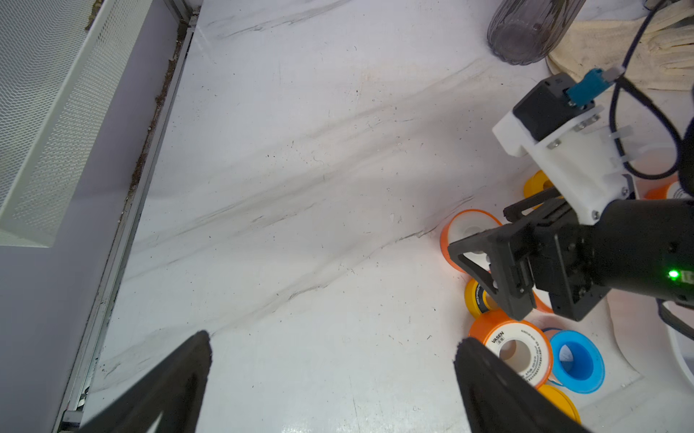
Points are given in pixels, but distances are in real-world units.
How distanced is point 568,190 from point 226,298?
0.34 metres

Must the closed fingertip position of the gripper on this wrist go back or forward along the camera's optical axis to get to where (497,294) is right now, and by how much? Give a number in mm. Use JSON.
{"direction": "forward", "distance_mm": 99}

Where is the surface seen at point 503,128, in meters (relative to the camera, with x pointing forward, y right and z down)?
(0.187, 0.124, -0.061)

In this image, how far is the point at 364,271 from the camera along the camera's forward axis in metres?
0.30

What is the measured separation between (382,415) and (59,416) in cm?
37.8

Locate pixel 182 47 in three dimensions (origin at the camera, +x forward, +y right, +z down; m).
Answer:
(0.451, -0.294, -0.288)

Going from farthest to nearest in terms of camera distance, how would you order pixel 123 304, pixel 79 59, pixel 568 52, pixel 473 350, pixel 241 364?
pixel 568 52, pixel 123 304, pixel 241 364, pixel 79 59, pixel 473 350

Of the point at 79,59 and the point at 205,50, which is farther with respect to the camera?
the point at 205,50

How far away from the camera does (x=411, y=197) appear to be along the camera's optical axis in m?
0.33

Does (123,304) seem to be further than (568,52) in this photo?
No

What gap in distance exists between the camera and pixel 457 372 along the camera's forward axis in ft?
0.32

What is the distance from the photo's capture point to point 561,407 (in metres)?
0.24

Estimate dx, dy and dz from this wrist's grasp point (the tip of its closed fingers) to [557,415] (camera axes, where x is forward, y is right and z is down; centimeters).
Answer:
(-3.4, 5.4, -0.3)

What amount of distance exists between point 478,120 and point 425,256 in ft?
0.70

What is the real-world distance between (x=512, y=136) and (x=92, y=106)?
1.120 feet

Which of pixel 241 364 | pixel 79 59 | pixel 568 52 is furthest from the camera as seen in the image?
pixel 568 52

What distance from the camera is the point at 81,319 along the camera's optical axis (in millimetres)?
331

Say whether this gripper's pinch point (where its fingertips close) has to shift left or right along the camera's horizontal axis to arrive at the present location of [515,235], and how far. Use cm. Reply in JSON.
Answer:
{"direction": "right", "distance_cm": 12.2}

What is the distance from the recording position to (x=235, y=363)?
0.28 metres

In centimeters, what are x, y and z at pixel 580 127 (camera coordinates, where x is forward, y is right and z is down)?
(16.1, 15.8, -5.3)

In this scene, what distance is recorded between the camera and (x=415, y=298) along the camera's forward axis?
292mm

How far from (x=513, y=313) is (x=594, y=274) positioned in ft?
0.18

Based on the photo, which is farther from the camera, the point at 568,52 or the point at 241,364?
the point at 568,52

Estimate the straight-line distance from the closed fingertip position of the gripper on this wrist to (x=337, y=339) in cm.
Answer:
20.5

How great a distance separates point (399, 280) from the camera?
29.9cm

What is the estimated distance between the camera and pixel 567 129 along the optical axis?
157 mm

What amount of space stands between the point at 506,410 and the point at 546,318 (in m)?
0.29
